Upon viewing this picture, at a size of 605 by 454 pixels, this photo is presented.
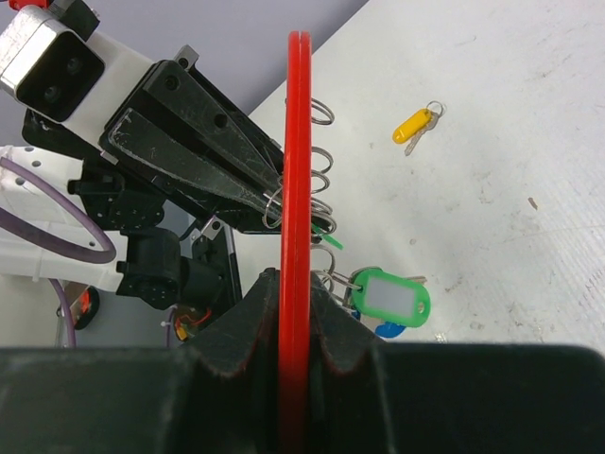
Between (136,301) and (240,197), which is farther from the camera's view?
(136,301)

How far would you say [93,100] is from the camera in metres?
0.212

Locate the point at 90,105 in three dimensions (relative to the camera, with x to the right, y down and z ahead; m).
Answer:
(-0.111, -0.064, 0.212)

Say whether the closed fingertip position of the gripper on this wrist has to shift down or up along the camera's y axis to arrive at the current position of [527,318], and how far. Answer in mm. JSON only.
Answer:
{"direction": "down", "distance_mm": 52}

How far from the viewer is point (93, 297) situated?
2.724ft

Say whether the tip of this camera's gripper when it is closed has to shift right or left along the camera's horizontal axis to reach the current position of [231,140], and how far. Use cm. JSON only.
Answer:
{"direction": "left", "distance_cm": 3.4}

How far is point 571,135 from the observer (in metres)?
0.339

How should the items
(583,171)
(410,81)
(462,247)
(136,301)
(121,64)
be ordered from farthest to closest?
(136,301)
(410,81)
(462,247)
(583,171)
(121,64)

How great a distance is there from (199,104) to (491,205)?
0.884ft

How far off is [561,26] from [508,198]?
0.564 ft

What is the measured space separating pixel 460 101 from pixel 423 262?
6.76 inches

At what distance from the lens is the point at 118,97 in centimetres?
21.9

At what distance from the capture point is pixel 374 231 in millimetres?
439

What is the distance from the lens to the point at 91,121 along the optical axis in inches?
8.51

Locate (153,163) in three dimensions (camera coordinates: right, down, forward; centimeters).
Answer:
(-8.1, -3.5, 22.1)

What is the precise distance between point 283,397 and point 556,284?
0.991ft

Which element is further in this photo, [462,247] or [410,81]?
[410,81]

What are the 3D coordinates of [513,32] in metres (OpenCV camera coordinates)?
(0.211, -0.194, 0.407)

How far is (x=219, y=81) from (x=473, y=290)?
493 millimetres

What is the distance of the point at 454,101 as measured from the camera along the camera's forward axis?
1.400 ft

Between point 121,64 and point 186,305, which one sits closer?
point 121,64

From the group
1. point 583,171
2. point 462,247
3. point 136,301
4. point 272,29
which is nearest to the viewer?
point 583,171

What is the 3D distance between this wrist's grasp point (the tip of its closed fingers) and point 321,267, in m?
0.321

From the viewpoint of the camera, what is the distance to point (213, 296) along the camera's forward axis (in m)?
0.553

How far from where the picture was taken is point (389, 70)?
19.83 inches

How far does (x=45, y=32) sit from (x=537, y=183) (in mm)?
357

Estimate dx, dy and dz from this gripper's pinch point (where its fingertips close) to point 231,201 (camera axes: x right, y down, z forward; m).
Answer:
(-0.039, -0.033, 0.102)
